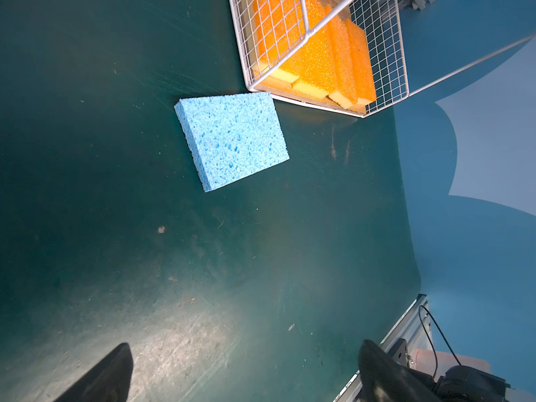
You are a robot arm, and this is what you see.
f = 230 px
(1) Would the orange sponge at (362, 70) need a longer hook than the blue sponge at (230, 126) to pull it in to the camera?
Solution: yes
(2) Which side of the image, left or right, is nearer to the orange sponge at (362, 70)?
Solution: right
(3) Nudge the blue sponge at (230, 126) a little rightward in the picture: are the orange sponge at (362, 70) and the blue sponge at (230, 126) then closer together or further apart?
Solution: closer together
(4) Would a stick that only spans the distance from the camera to the blue sponge at (230, 126) be long enough to touch the orange sponge at (362, 70) from the camera?
Solution: no
